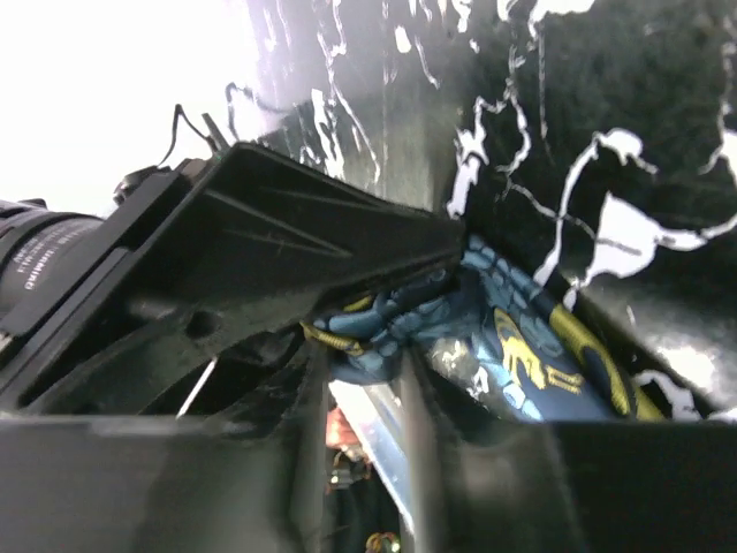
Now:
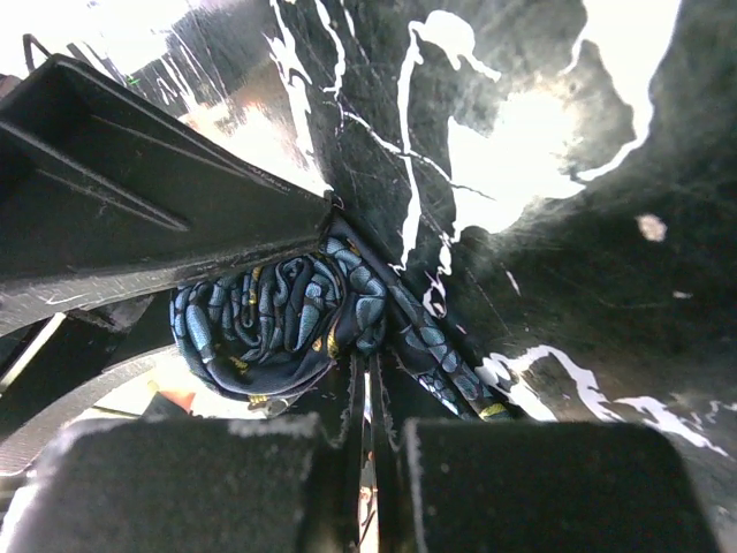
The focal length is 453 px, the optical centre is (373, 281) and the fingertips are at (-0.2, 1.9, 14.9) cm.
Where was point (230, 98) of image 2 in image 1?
[388, 167]
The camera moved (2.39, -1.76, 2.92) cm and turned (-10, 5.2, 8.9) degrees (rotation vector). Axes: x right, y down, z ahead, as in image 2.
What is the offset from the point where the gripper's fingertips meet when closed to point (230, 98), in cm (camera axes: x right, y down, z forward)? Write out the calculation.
Same point in image 1: (388, 167)
Lens distortion: small
With the camera's turn undone = (388, 167) rotated by (10, -5.2, -8.9) degrees = (321, 80)
Parallax in x = 321 - 230 = 91 px
Pixels from centre = 321 - 373 = -52 px
Depth = (focal length × move right - pixels from centre × move ahead) / parallax = (453 × 2.39 - (-52) × 2.92) / 91 = (1082.67 - (-151.84)) / 91 = 1234.51 / 91 = 13.6 cm
Right of the camera = (x - centre x) × depth / focal length = (230 - 373) × 13.6 / 453 = -4.3 cm
Down from the camera = (y - centre y) × depth / focal length = (98 - 281) × 13.6 / 453 = -5.5 cm
From the fingertips = (right, down, depth) - fingertips = (-4.3, -5.5, 13.6) - (-0.2, 1.9, 14.9) = (-4.1, -7.4, -1.3) cm
Between the fingers? no
